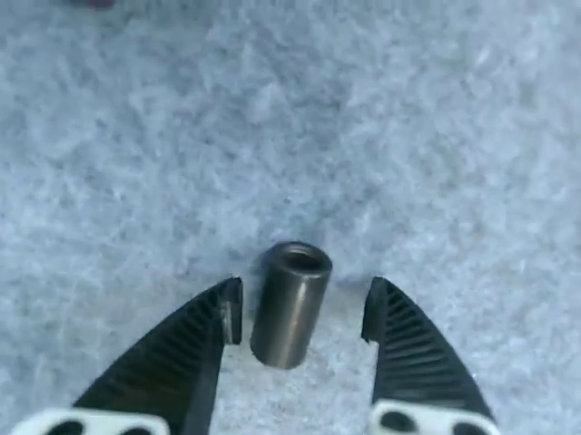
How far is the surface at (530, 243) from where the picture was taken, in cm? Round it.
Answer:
12 centimeters
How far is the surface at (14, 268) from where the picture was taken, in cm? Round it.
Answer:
13 centimeters
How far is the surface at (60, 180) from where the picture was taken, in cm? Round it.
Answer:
12 centimeters
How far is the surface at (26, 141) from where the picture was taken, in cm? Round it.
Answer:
11 centimeters
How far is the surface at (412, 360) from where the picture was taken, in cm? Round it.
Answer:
9 centimeters
